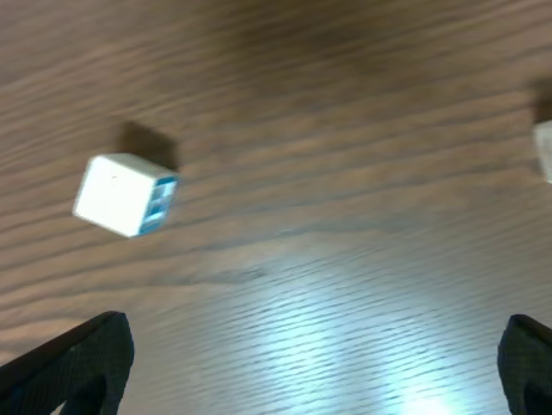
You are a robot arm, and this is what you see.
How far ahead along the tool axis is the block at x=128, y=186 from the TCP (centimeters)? Looks like 9.5 cm.
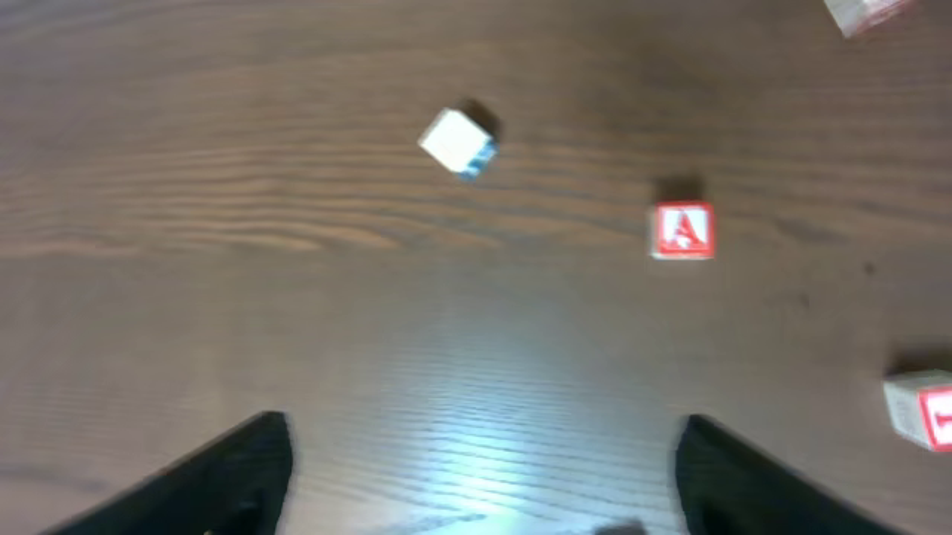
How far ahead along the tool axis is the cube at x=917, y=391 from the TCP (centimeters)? Looks like 12.6 cm.
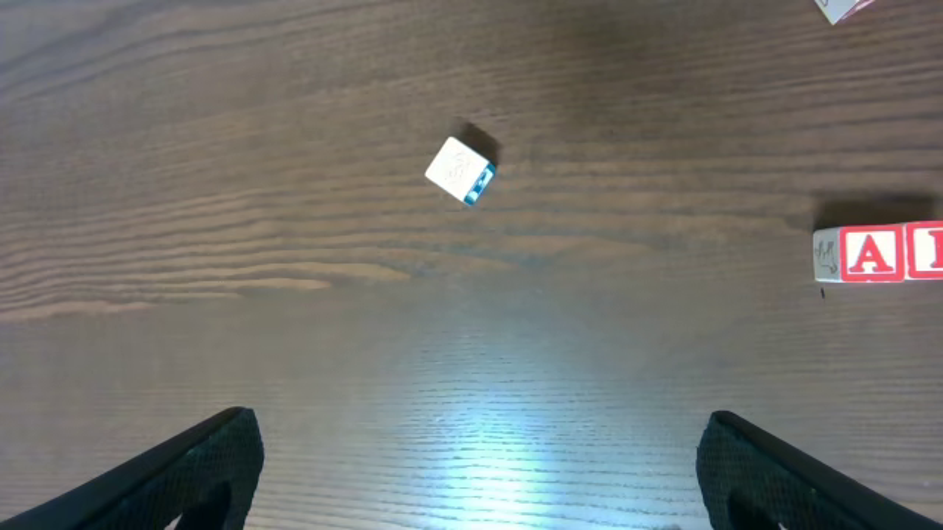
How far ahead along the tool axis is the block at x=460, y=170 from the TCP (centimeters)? Looks like 22.2 cm.
